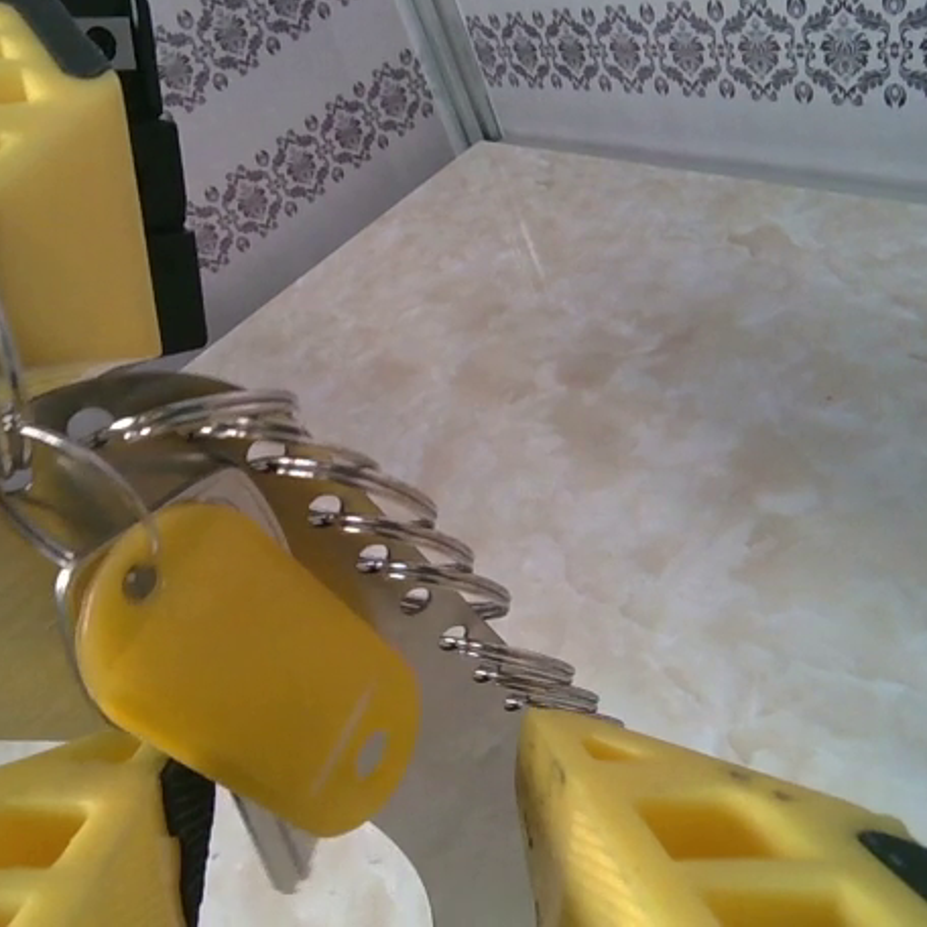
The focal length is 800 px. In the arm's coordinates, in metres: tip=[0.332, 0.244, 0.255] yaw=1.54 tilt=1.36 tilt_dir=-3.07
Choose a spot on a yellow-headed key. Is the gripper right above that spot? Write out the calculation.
Yellow-headed key: at (246, 663)
Spot straight below the gripper: (363, 749)
Gap right in the image ~ -0.003 m
Gap up in the image ~ -0.002 m
Image right, in the arm's axes = (cos(yaw), sin(yaw)) = (cos(1.54), sin(1.54)) = (0.031, 1.000)
Image up, in the arm's axes = (-sin(yaw), cos(yaw)) = (-1.000, 0.031)
Move = gap right * image right + gap up * image up = -0.003 * (0.031, 1.000) + (-0.002) * (-1.000, 0.031) = (0.002, -0.003) m
Target = tip + move = (0.332, 0.244) + (0.002, -0.003) = (0.334, 0.241) m
Length of the move = sqrt(0.002**2 + (-0.003)**2) = 0.004 m
Lined up (within 0.02 m)? 0.004 < 0.02, so yes
